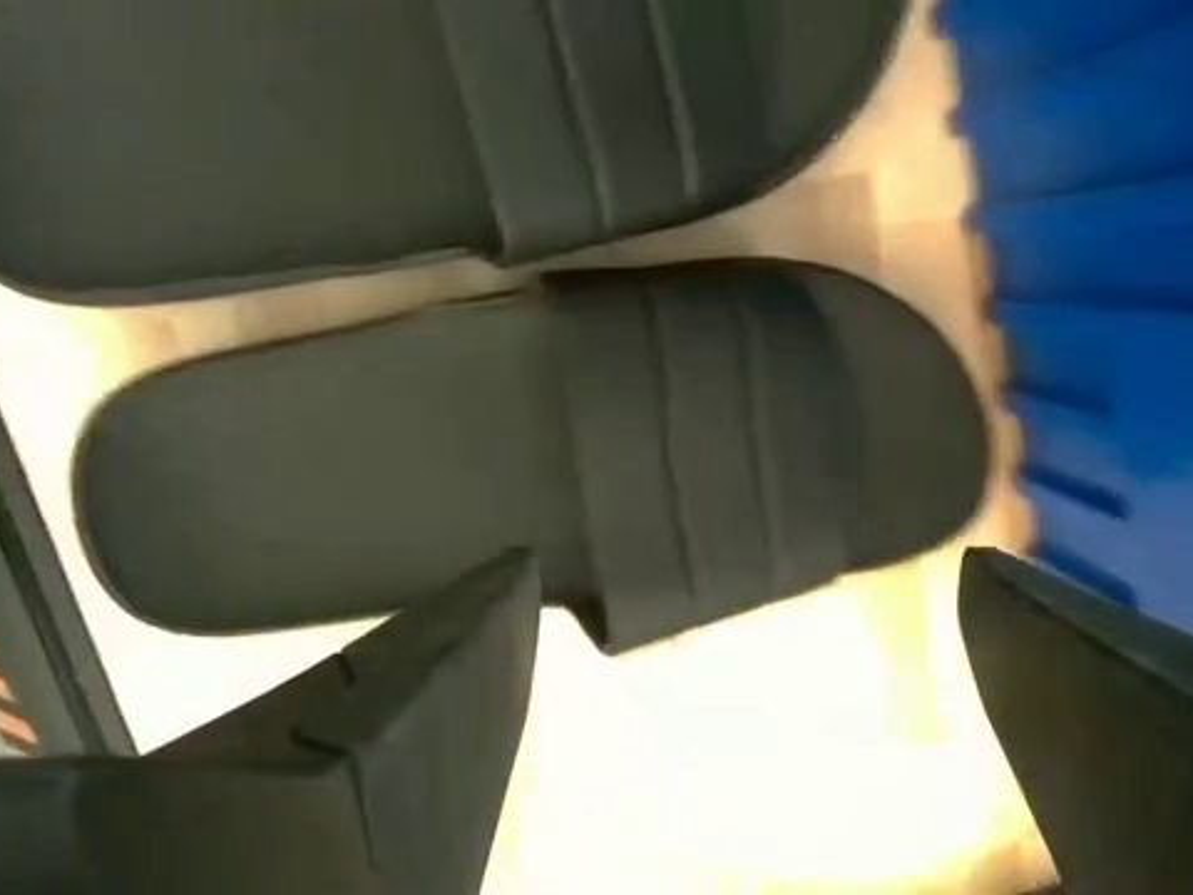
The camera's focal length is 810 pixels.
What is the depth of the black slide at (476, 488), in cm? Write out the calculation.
Real span ≈ 27.0 cm
Edges: (103, 578), (964, 372)
Span in pixels = √((964 - 103)² + (578 - 372)²) = 885 px
Distance = focal length × real span / span in pixels = 810 × 27.0 / 885 = 24.7 cm
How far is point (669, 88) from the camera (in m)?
0.206
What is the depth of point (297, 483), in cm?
23.2
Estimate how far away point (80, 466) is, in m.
0.224
